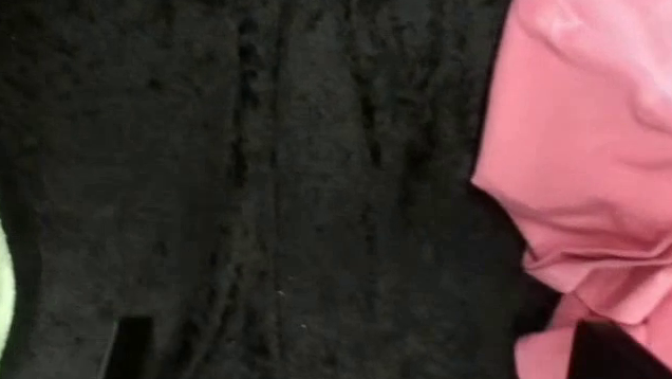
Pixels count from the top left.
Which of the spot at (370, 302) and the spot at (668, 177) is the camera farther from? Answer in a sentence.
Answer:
Between the spot at (668, 177) and the spot at (370, 302), the one that lies farther from the camera is the spot at (370, 302).
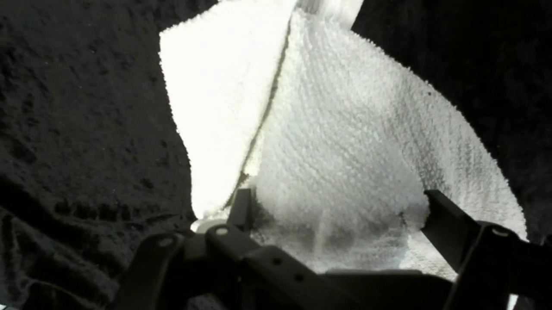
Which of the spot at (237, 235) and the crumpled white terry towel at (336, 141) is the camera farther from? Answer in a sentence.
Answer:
Between the crumpled white terry towel at (336, 141) and the spot at (237, 235), the one that lies farther from the camera is the crumpled white terry towel at (336, 141).
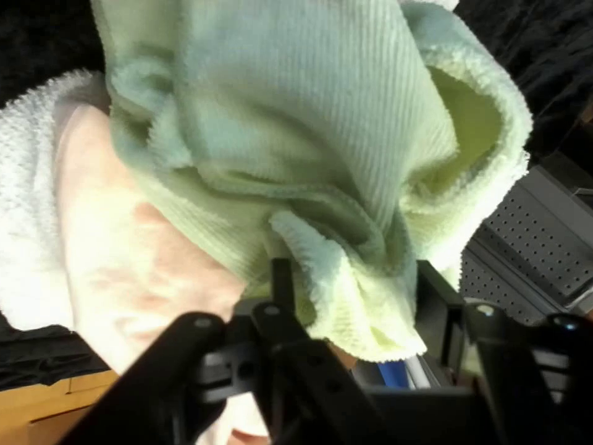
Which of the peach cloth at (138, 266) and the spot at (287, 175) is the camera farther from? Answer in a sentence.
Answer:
Between the spot at (287, 175) and the peach cloth at (138, 266), the one that lies farther from the camera is the peach cloth at (138, 266).
